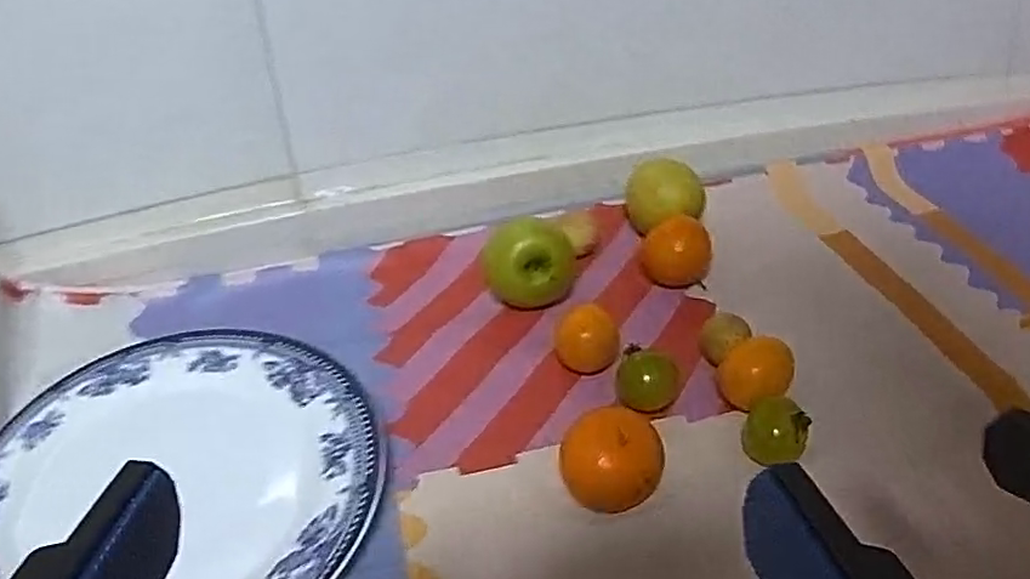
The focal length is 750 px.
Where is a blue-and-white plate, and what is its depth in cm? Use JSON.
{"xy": [263, 432], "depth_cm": 33.8}
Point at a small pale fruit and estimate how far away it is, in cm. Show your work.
Position in the image: (661, 186)
Edges: (625, 203), (700, 180)
Size in pixels = sqrt((700 - 625)^2 + (203 - 180)^2) = 78 px
Real size: about 4.8 cm
Distance = focal length * real size / size in pixels = 750 * 4.8 / 78 = 46.2 cm
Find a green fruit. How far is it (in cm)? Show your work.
Position in the image: (527, 256)
Edges: (514, 220), (543, 306)
Size in pixels = sqrt((543 - 514)^2 + (306 - 220)^2) = 91 px
Real size: about 4.8 cm
Distance = focal length * real size / size in pixels = 750 * 4.8 / 91 = 39.6 cm
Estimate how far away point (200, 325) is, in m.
0.424
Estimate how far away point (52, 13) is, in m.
0.370
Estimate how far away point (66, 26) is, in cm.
37.5
